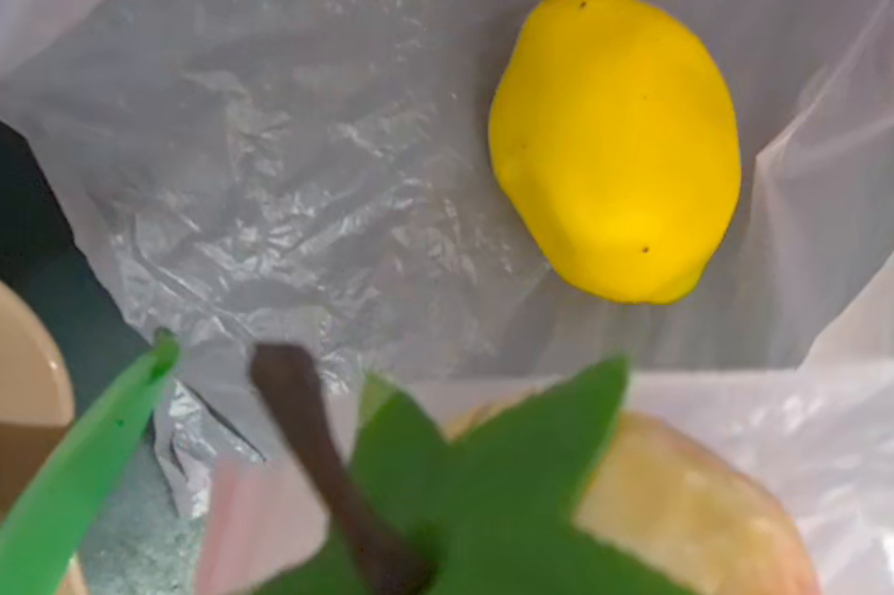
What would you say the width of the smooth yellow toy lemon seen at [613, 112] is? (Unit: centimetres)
7.3 centimetres
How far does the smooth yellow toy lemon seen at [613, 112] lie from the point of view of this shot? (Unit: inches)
9.5 inches
